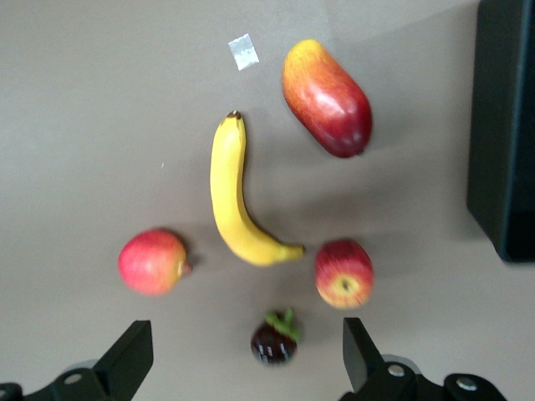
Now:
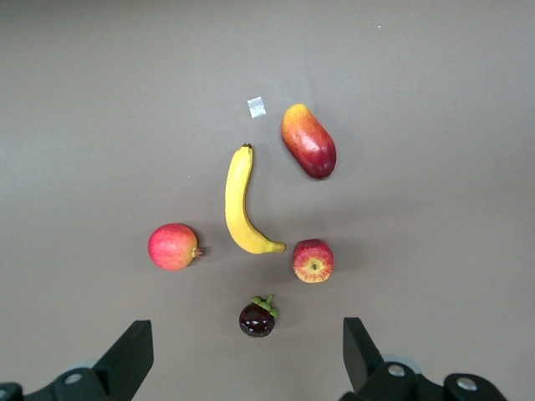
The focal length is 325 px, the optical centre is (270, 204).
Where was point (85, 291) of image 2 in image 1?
[68, 309]
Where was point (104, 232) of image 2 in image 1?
[72, 242]
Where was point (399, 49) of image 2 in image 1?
out of view
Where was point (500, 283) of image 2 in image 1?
out of view
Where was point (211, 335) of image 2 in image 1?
[222, 352]
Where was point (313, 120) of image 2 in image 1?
[331, 66]
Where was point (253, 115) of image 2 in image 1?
[240, 66]
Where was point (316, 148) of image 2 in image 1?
[339, 112]
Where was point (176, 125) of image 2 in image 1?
[132, 93]
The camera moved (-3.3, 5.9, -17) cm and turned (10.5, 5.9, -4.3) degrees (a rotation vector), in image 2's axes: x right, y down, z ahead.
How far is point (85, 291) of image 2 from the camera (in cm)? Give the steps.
Same point in image 1: (68, 309)
Lens distortion: small
Corrected for the turn = (68, 309) rotated by (-10.5, -5.9, 4.3) degrees = (-12, 371)
Shift in x = -12 − 85 = -97 px
Pixels from centre = -12 − 270 = -282 px
Depth = (focal length × move right − pixels from centre × move ahead) ÷ shift = (325 × (-3.3) − (-282) × (-17)) ÷ (-97) = (-1072.5 − 4794) ÷ (-97) = -5866.5 ÷ (-97) = 60.5 cm
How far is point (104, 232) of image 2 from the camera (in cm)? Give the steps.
Same point in image 1: (72, 242)
Lens distortion: small
Corrected for the turn = (72, 242) rotated by (-10.5, -5.9, 4.3) degrees = (9, 291)
Shift in x = 9 − 104 = -95 px
Pixels from centre = 9 − 270 = -261 px
Depth = (focal length × move right − pixels from centre × move ahead) ÷ shift = (325 × (-3.3) − (-261) × (-17)) ÷ (-95) = (-1072.5 − 4437) ÷ (-95) = -5509.5 ÷ (-95) = 58.0 cm
